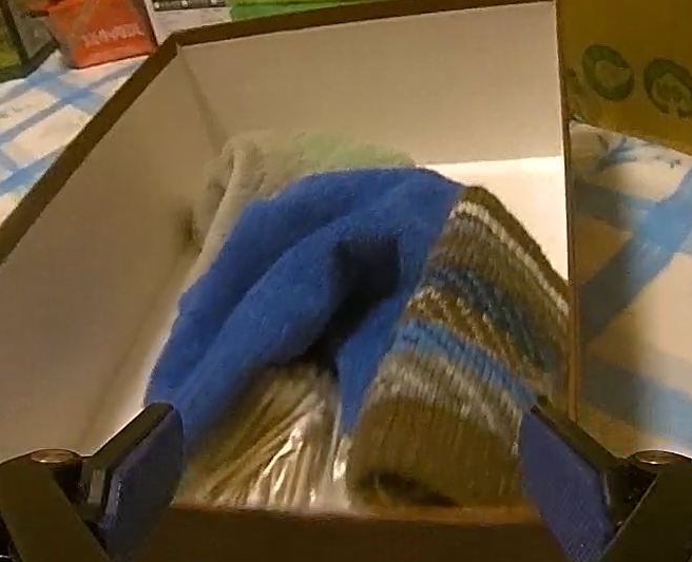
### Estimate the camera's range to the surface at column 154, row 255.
approx. 0.460 m

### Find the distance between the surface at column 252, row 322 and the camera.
approx. 0.323 m

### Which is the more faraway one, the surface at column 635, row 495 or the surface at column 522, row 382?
the surface at column 522, row 382

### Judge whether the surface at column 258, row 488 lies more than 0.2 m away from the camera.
yep

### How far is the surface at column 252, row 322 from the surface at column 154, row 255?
approx. 0.159 m

